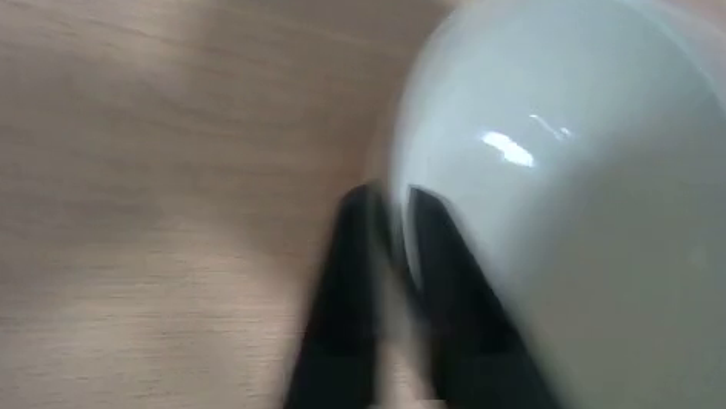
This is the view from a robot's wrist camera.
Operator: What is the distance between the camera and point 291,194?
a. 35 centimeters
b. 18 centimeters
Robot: b
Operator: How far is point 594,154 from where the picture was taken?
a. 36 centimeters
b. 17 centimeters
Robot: b
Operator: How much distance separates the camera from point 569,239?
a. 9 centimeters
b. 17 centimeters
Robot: b
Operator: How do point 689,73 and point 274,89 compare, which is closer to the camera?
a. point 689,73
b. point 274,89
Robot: a
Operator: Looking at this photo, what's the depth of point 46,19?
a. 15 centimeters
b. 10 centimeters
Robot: a
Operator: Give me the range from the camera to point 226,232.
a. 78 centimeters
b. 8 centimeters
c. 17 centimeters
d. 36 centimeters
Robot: c
